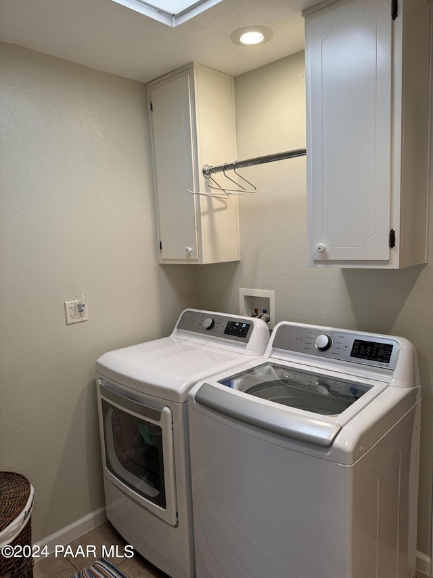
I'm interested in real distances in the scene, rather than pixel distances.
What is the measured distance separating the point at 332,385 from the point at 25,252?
4.73 ft

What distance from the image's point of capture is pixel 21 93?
1784 mm

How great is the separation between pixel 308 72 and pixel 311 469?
1420mm

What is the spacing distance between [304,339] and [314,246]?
419 mm

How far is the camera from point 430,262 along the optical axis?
1.63 m

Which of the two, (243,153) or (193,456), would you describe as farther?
(243,153)

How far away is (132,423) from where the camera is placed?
1.80 m

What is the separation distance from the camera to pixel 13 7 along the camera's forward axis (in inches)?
57.6

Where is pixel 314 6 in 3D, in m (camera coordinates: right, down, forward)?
(0.37, -1.07, 1.53)

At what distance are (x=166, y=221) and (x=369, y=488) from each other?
5.33 feet

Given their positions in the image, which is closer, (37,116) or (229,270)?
(37,116)

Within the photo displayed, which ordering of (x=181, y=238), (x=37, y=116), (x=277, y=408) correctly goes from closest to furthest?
(x=277, y=408), (x=37, y=116), (x=181, y=238)

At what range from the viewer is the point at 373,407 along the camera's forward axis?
1.29 metres

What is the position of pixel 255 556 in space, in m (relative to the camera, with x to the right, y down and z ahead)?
(0.13, 0.90, 1.36)

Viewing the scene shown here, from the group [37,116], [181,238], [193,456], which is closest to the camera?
[193,456]

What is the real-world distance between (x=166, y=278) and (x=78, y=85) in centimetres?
110

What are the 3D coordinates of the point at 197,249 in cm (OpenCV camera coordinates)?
(-10, -21, 213)

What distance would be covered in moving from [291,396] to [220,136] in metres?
1.39

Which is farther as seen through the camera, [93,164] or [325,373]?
[93,164]

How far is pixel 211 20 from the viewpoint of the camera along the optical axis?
1.60m

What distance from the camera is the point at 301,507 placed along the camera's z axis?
1192 mm

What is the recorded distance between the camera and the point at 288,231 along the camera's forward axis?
208cm

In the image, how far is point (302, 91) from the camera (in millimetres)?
1931
